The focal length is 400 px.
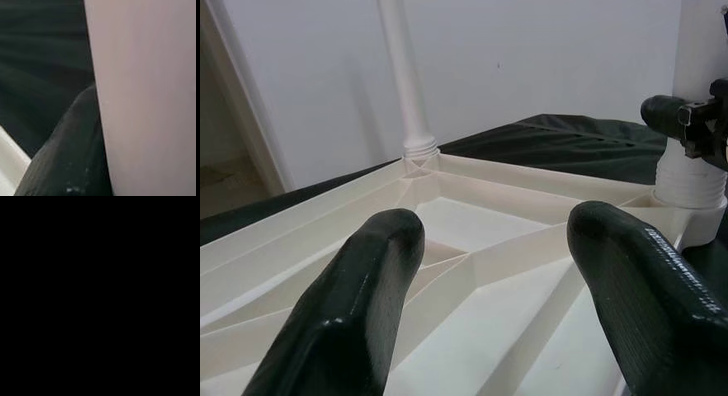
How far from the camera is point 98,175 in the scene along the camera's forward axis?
6.3 cm

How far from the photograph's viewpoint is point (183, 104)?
2.02 inches

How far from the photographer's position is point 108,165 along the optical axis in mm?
64

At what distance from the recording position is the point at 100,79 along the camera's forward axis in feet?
0.19

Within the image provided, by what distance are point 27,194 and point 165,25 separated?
3.3cm

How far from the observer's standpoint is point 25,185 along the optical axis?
0.07m

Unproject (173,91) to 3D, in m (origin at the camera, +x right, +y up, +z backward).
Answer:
(0.010, 0.001, -0.051)

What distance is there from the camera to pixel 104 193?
0.06m

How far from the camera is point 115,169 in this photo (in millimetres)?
62

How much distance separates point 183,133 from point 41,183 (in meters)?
0.02

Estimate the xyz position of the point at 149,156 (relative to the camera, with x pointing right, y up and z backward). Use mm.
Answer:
(7, -8, -56)

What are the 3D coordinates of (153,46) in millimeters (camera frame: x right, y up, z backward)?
(7, 7, -51)

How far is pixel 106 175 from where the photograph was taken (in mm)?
64

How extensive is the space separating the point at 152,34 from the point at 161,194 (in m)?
0.02

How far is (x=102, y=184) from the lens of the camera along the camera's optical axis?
0.206 feet

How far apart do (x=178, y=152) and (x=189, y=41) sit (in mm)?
15
